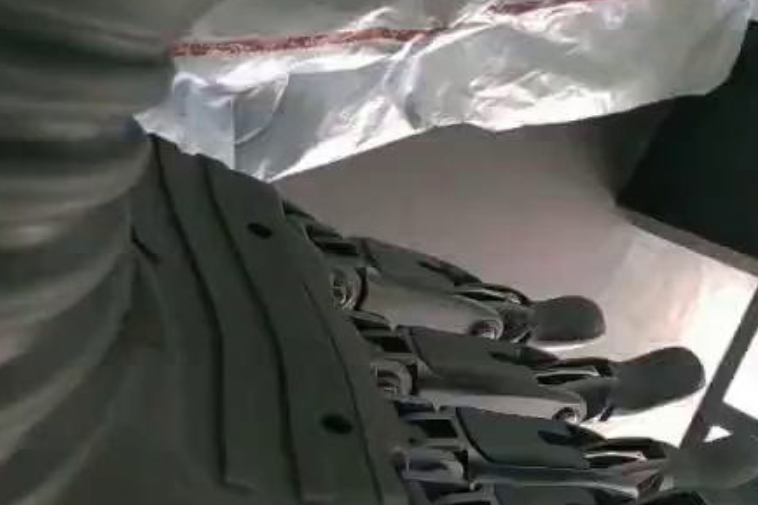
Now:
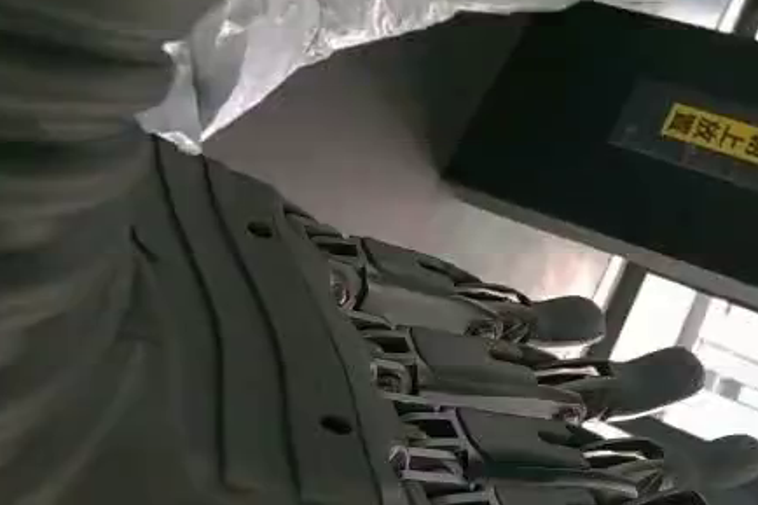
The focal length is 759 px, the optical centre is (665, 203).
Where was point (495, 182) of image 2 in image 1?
[668, 208]
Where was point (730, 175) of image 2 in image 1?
out of view
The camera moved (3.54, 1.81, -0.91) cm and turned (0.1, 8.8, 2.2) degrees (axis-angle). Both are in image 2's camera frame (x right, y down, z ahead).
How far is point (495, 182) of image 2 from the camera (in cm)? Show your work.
Same point in image 1: (668, 208)
Lens distortion: small
With the camera's turn undone = (668, 208) rotated by (-0.1, -8.8, -2.2) degrees = (551, 212)
Shift in x = 551 - 495 = 56 px
Pixels from centre = 551 - 665 = -114 px
Depth = (focal length · move right - pixels from centre · move ahead) / shift = (759 · 3.54 - (-114) · (-0.91)) / 56 = (2686.86 - 103.74) / 56 = 2583.12 / 56 = 46.1 cm
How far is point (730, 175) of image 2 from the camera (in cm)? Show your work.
Same point in image 1: out of view, so can't triangulate
Estimated depth ≈ 42.3 cm
